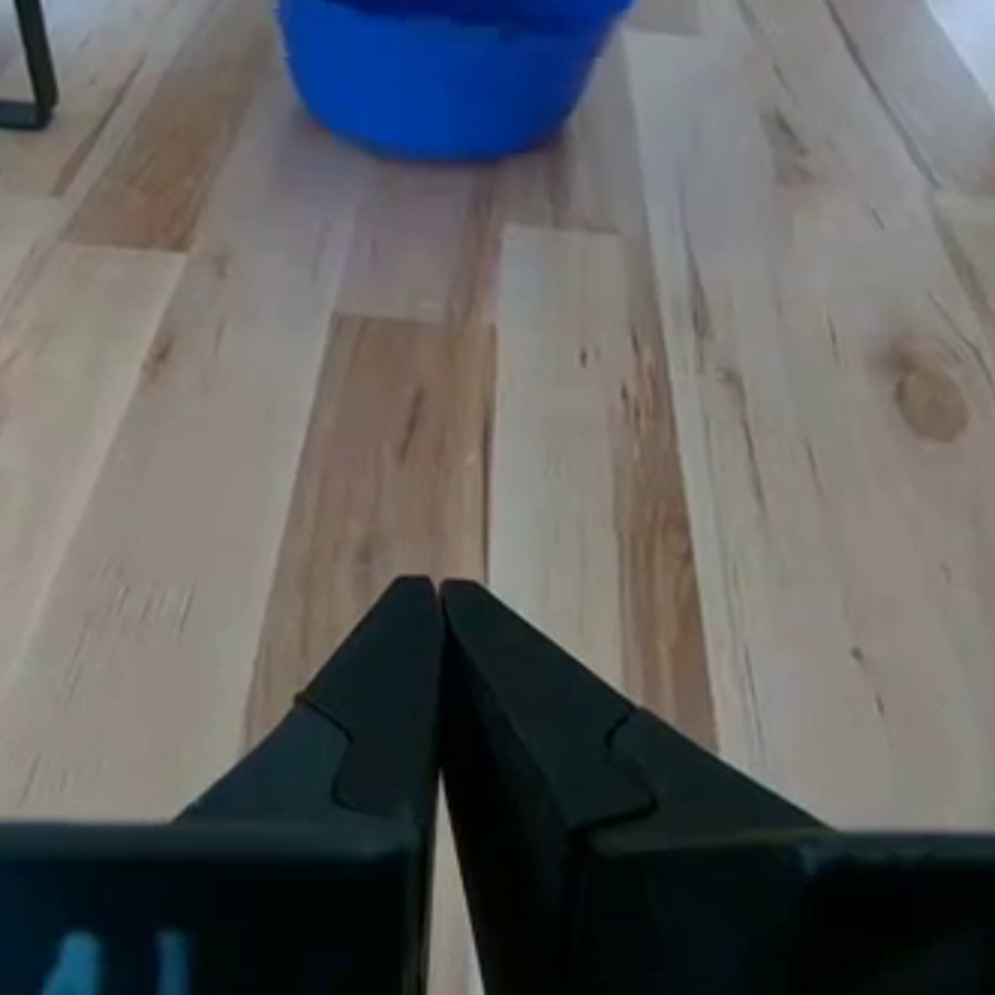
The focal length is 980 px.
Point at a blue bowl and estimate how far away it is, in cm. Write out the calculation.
Pixel: (485, 73)
Opposite edges: (284, 36), (608, 36)
Span in pixels = 608 − 284 = 324 px
Physical span ≈ 10.0 cm
Depth = focal length × physical span ÷ span in pixels = 980 × 10.0 ÷ 324 = 30.2 cm
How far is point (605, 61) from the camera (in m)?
0.368
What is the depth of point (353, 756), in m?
0.065
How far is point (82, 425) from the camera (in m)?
0.230
